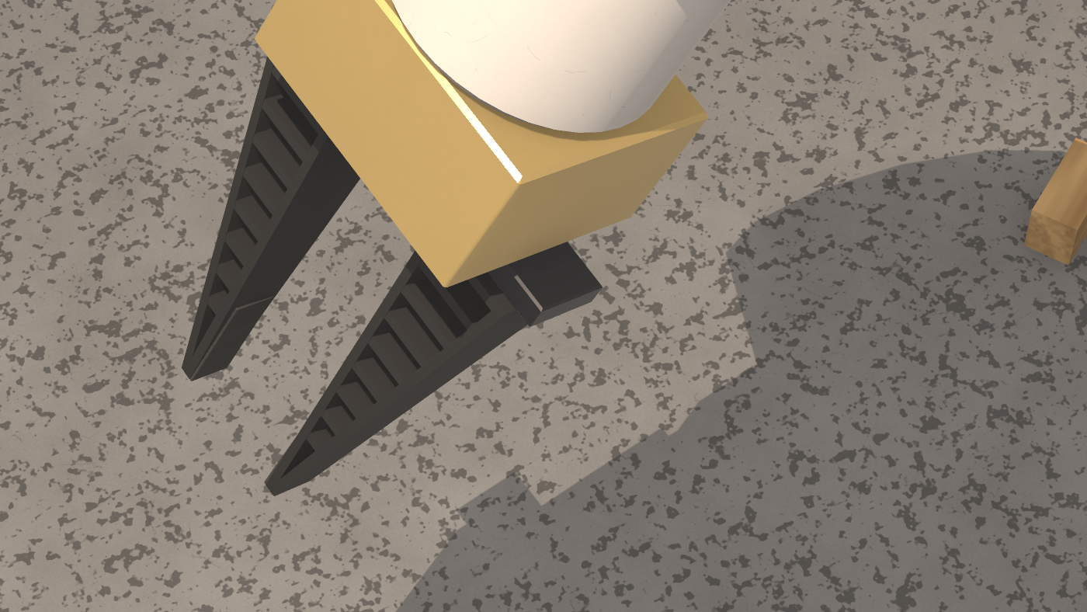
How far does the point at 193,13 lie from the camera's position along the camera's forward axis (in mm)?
1146

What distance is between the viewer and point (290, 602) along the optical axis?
0.992m

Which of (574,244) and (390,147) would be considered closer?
(390,147)

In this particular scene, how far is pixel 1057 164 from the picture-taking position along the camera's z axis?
1096 millimetres

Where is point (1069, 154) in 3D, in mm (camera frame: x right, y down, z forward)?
(204, -59, 1069)

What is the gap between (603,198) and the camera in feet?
1.796

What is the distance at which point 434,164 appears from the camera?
52.3 cm

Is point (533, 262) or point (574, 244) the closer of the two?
point (533, 262)

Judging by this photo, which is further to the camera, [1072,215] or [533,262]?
[1072,215]

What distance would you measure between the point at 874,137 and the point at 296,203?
0.554 m

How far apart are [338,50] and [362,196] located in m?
0.561

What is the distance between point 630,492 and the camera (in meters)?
1.015

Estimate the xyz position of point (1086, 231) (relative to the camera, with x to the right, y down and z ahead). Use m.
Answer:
(0.211, -0.029, 1.073)

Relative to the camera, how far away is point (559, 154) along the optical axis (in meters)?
0.518

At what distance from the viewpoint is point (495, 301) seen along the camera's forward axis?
1.789ft

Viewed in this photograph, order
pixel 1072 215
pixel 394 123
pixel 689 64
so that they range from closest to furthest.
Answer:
pixel 394 123, pixel 1072 215, pixel 689 64

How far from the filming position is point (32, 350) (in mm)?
1054

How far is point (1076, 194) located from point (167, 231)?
354 millimetres

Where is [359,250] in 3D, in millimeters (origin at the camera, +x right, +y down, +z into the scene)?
(-72, -22, 1078)

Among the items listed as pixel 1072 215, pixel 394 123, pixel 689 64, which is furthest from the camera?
pixel 689 64

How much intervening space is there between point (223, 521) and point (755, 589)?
0.643 ft

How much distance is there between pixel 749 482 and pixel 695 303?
0.082m

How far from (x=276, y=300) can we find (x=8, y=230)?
0.113m
